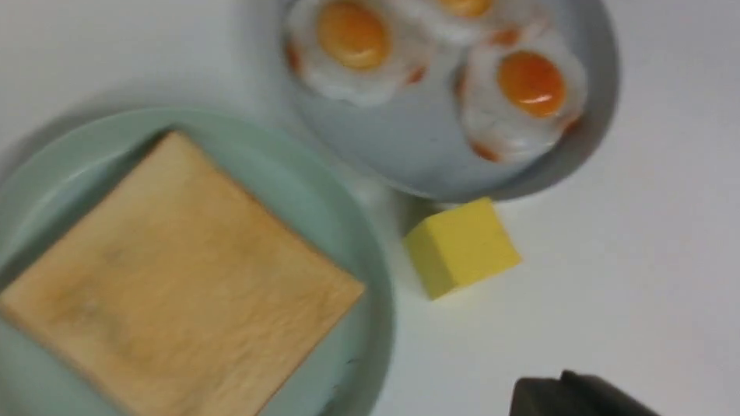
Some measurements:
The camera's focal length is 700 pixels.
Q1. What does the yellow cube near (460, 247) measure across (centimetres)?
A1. 4.6 centimetres.

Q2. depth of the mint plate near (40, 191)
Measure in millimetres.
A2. 325 millimetres.

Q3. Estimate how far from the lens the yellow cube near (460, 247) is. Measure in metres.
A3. 0.319 metres.

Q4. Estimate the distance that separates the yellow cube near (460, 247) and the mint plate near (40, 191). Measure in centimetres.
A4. 19.4 centimetres.

